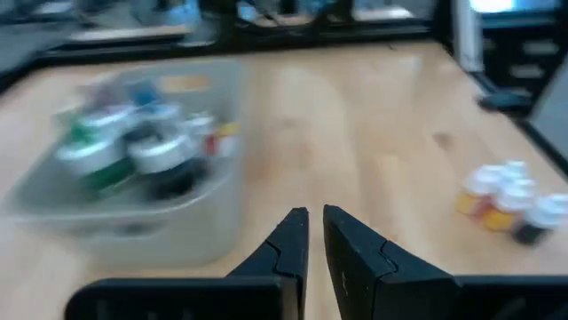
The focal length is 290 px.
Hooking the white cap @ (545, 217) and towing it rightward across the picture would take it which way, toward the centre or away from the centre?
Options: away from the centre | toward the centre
away from the centre
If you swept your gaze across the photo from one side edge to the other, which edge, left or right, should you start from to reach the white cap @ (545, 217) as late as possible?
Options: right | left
left
